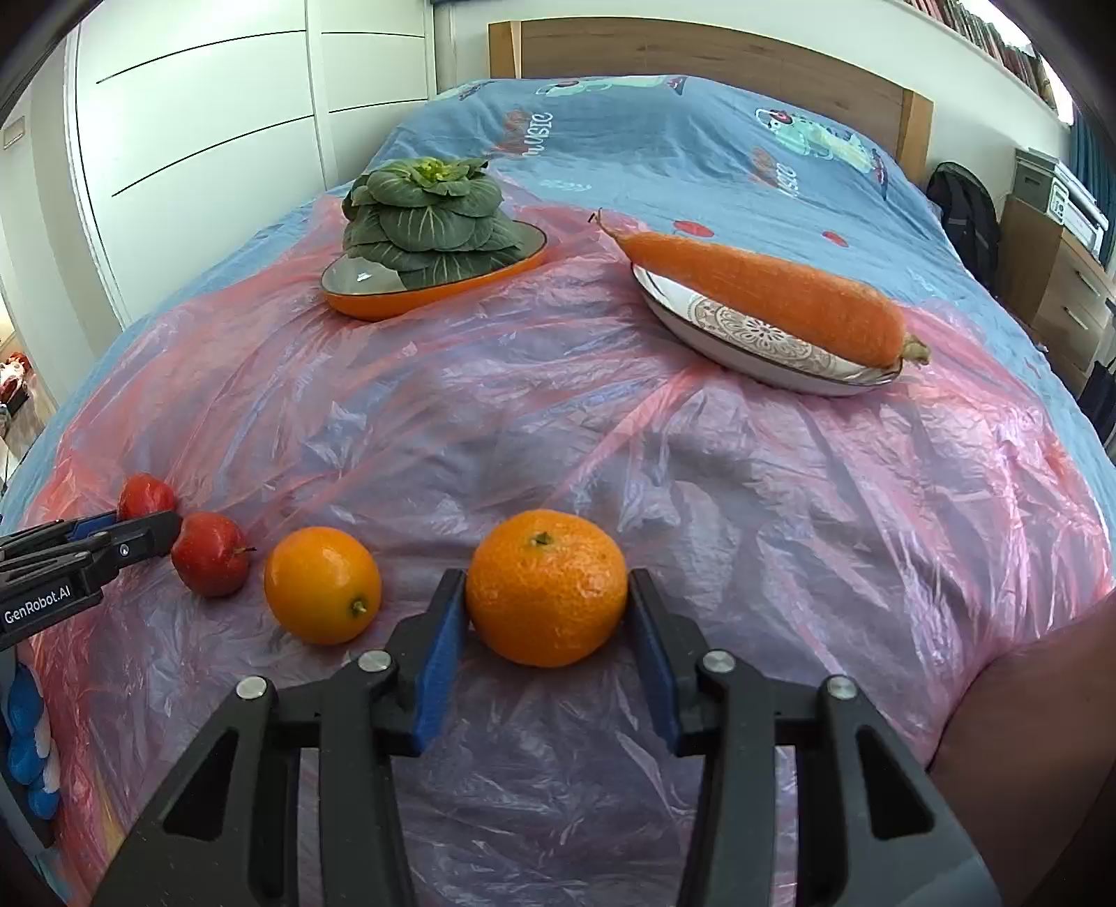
Someone behind the camera is looking at the bumpy mandarin at x=546, y=588. Which way should they turn their head to see the carrot, left or right? right
Would the carrot need a longer hook than the bumpy mandarin at x=546, y=588 to pull it in to the camera? yes
Suppose someone rolled the carrot directly at the bumpy mandarin at x=546, y=588. Would it head toward the left or right of the photo? left
If both were the same real size, which would look smaller in the photo: the carrot or the bumpy mandarin at x=546, y=588? the carrot
Rotating the picture 90 degrees counterclockwise, which would sit farther left, the carrot or the bumpy mandarin at x=546, y=588? the carrot
